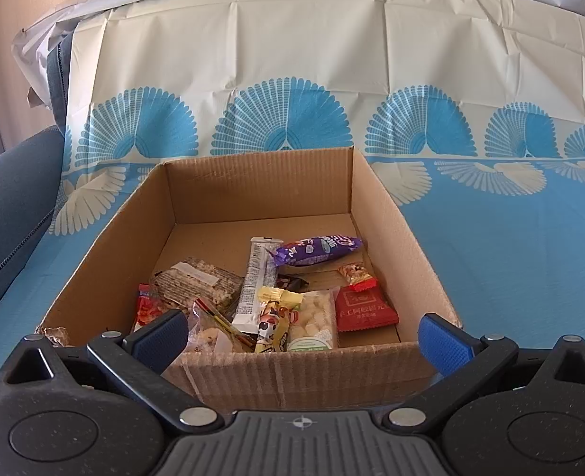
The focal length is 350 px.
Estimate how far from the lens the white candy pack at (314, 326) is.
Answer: 11.4 inches
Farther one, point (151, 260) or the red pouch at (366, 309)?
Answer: point (151, 260)
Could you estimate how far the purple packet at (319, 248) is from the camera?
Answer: 15.5 inches
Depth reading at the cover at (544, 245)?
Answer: 17.4 inches
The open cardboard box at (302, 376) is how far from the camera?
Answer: 7.4 inches
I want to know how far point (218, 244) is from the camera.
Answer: 18.6 inches
